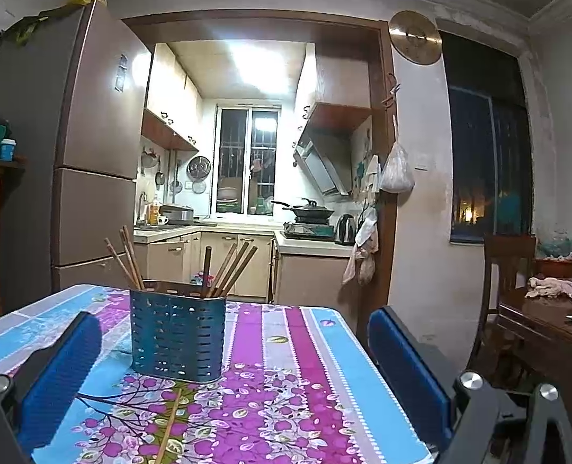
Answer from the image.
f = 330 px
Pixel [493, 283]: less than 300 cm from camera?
yes
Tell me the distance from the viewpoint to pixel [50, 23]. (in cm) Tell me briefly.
86.6 cm from the camera.
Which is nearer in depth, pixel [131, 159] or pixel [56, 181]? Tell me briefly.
pixel [56, 181]
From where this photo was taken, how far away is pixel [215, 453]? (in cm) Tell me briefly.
29.2 cm.
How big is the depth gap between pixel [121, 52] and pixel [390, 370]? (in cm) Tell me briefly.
By about 101.7 cm.
